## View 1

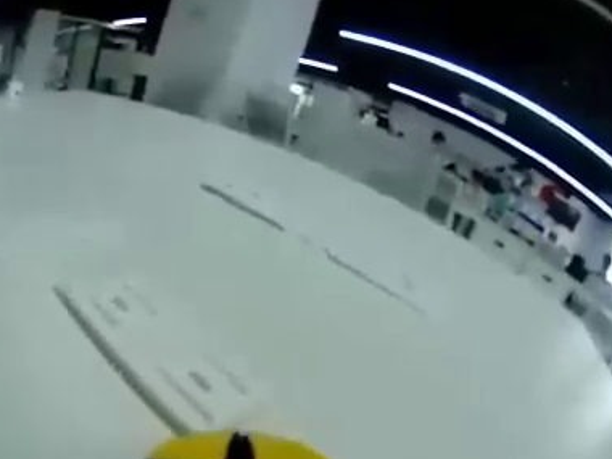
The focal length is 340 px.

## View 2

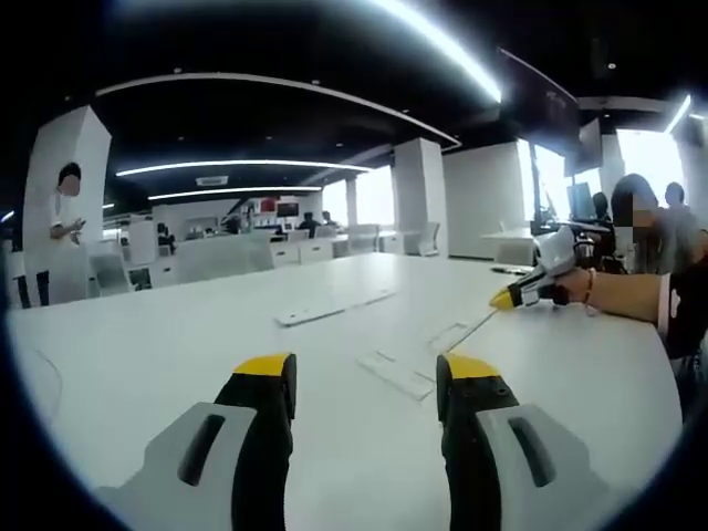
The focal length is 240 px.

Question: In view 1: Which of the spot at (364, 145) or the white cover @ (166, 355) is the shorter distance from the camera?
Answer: the white cover @ (166, 355)

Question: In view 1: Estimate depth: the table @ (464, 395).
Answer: 0.19 metres

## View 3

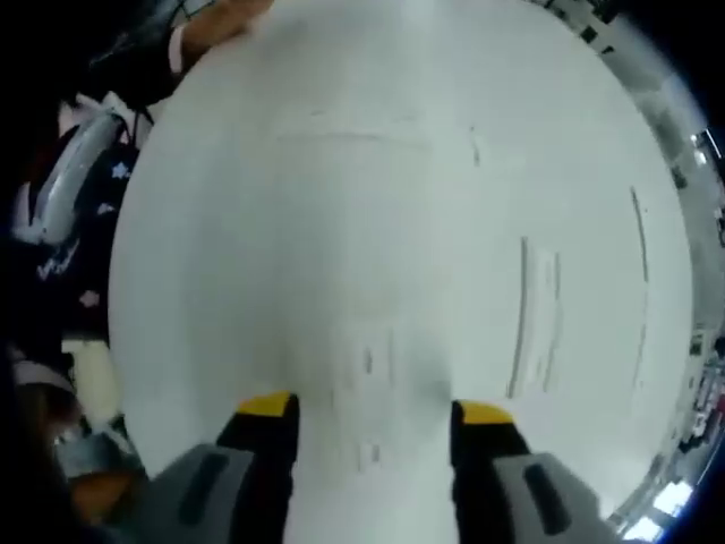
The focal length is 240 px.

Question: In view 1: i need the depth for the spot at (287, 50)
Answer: 2.67 metres

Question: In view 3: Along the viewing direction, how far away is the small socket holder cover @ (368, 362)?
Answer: 0.12 metres

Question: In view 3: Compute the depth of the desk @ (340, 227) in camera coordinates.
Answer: 0.12 metres

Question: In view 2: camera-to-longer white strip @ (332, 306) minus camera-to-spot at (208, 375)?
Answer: 0.25 metres

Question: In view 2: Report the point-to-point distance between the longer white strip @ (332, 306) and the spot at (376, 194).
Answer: 5.74 metres

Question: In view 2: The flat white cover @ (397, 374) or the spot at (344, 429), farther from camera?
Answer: the flat white cover @ (397, 374)

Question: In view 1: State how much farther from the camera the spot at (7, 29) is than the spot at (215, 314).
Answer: 2.69 metres

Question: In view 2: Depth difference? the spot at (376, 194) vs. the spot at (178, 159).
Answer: 2.36 metres

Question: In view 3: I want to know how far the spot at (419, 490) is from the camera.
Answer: 0.11 metres

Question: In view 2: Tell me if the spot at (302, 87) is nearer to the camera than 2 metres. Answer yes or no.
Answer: no

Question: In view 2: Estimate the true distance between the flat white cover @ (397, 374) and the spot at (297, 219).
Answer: 5.93 metres

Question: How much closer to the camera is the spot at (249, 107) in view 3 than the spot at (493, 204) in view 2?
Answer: 4.43 metres

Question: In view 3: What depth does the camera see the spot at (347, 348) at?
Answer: 0.12 metres

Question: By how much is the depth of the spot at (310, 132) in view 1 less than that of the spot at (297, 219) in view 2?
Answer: 4.58 metres

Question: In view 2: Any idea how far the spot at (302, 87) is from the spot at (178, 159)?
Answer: 3.41 metres

